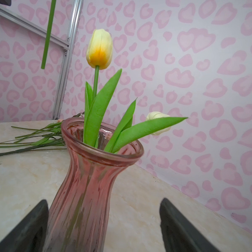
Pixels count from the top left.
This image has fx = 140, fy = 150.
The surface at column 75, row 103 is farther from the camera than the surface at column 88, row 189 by 0.643 meters.
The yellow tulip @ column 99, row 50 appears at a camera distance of 0.170 meters.
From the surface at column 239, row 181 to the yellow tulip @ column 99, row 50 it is 0.596 meters.
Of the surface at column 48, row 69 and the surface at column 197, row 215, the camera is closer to the surface at column 197, row 215.
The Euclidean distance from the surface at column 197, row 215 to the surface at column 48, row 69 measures 0.872 meters.
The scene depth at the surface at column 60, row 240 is 0.155 meters.
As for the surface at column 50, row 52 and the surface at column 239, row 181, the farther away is the surface at column 50, row 52.
